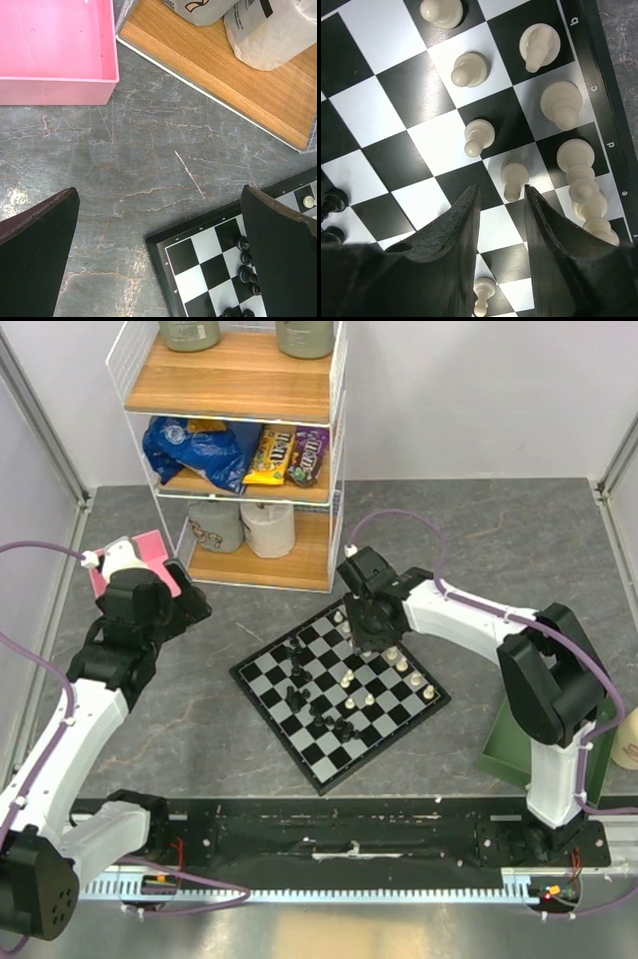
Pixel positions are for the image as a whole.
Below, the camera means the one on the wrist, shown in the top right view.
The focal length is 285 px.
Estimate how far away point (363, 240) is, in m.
0.197
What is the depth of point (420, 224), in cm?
18.5
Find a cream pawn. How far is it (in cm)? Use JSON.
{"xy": [515, 179], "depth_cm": 15.7}
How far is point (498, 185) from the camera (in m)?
0.166
